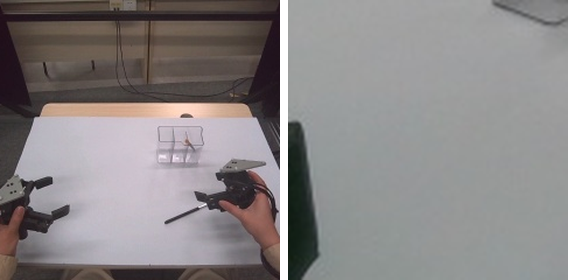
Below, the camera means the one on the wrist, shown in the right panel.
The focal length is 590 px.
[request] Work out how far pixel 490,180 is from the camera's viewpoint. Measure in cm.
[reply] 26.6 centimeters
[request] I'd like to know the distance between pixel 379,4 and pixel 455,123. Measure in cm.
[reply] 15.5 centimeters
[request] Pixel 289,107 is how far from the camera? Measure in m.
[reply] 0.321 meters
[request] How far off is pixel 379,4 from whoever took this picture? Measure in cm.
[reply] 42.2 centimeters
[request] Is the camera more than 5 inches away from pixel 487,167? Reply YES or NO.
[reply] YES
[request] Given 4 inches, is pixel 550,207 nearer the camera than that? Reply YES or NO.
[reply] NO
